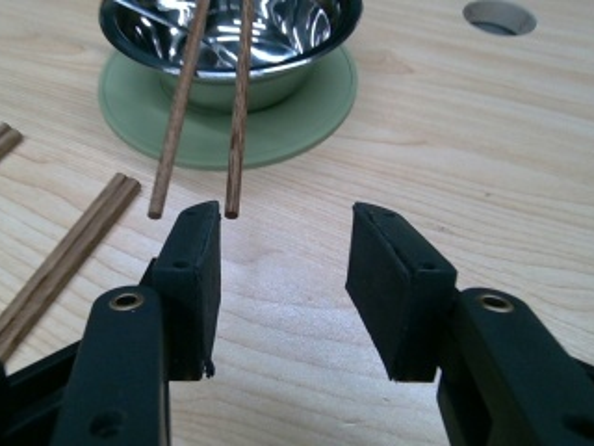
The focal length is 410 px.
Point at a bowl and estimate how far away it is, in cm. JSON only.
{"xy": [301, 26], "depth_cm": 23.9}
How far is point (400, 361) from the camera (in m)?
0.076
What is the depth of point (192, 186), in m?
0.207
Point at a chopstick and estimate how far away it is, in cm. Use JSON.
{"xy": [0, 339], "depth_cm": 15.8}
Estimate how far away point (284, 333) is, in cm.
16.2
